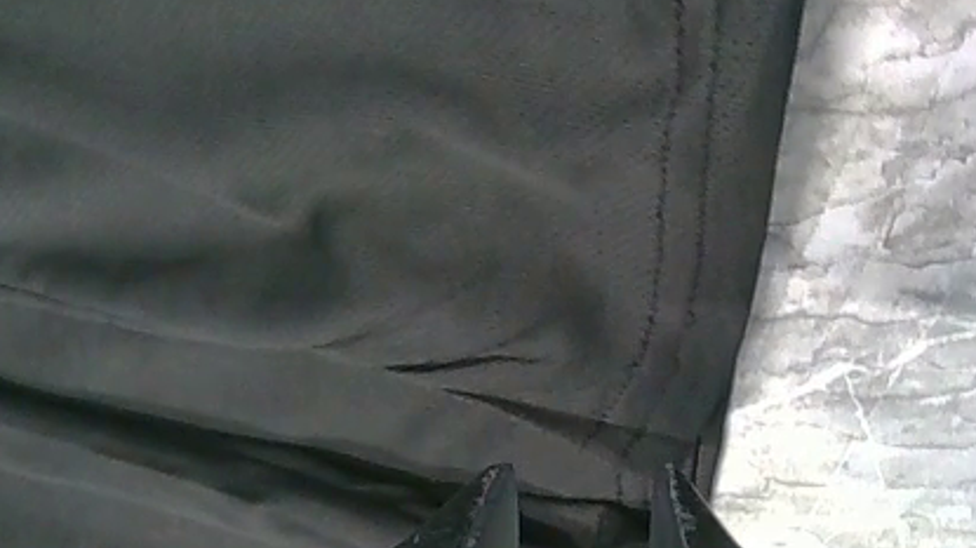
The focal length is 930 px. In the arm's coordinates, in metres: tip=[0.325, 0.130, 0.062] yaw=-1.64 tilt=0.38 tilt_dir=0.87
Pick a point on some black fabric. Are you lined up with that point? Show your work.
Black fabric: at (269, 217)
Spot straight below the gripper: (661, 328)
Gap right in the picture: about -0.086 m
Gap up in the picture: about 0.013 m
Picture right, in the arm's axes = (cos(yaw), sin(yaw)) = (cos(-1.64), sin(-1.64)) = (-0.069, -0.998)
Picture up, in the arm's axes = (-sin(yaw), cos(yaw)) = (0.998, -0.069)
Move = gap right * picture right + gap up * picture up = -0.086 * (-0.069, -0.998) + 0.013 * (0.998, -0.069) = (0.019, 0.085) m
New position = tip + move = (0.325, 0.130) + (0.019, 0.085) = (0.344, 0.215) m
Distance to move = sqrt(0.019^2 + 0.085^2) = 0.087 m
Lined up (within 0.02 m)? 0.087 >= 0.02, so no
